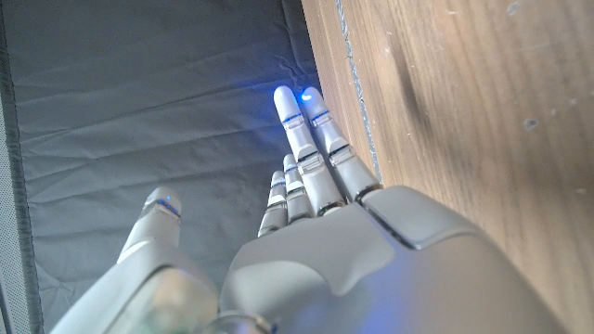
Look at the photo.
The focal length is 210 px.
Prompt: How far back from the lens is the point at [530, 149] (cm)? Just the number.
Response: 9.1

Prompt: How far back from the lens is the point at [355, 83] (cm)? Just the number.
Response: 28.6

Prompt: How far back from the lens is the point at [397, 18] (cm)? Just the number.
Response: 16.2

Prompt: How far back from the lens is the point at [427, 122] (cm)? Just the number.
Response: 15.5

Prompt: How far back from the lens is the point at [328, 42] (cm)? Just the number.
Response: 37.3

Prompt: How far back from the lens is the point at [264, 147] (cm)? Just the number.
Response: 52.9

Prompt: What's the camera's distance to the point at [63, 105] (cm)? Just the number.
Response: 53.1

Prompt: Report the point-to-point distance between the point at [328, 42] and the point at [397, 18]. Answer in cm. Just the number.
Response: 23.6

